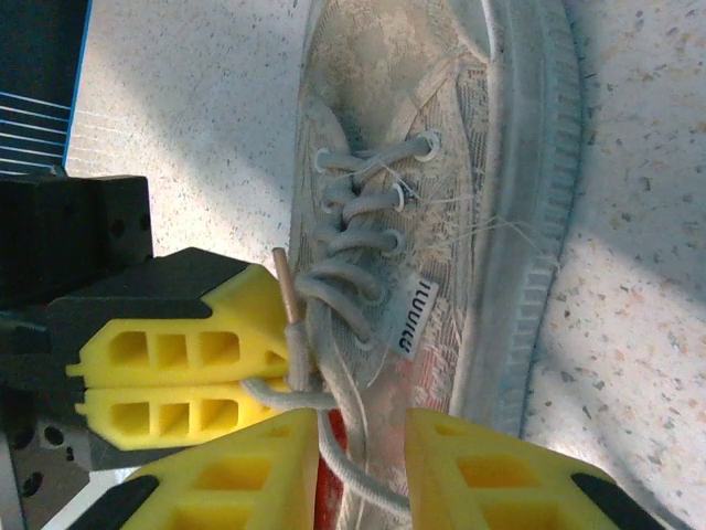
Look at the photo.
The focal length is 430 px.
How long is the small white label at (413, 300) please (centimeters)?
2.4 centimeters

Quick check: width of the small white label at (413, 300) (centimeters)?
1.1 centimeters

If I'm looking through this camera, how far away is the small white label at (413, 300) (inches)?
5.0 inches

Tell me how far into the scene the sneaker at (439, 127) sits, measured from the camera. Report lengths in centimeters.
12.4 centimeters

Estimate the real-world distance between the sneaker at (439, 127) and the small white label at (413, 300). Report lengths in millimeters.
51 millimeters

